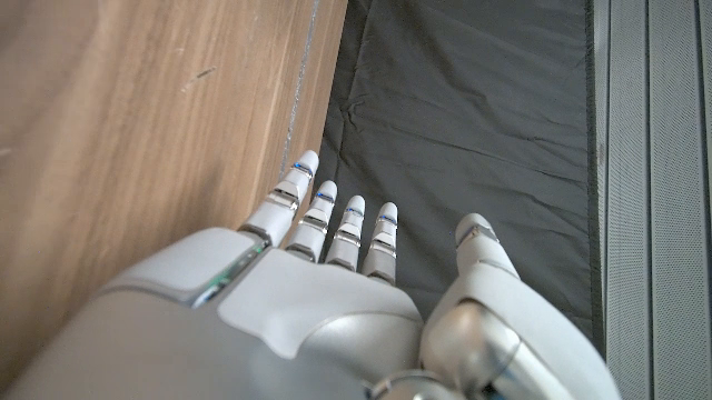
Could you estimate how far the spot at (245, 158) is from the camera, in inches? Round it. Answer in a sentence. The estimated depth of the spot at (245, 158) from the camera is 9 in.
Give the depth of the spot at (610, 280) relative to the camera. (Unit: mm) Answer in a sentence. The spot at (610, 280) sits 1254 mm from the camera.
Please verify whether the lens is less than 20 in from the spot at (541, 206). no
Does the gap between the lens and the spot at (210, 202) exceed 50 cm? no
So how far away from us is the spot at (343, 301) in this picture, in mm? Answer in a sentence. Along the camera's viewing axis, the spot at (343, 301) is 66 mm out.
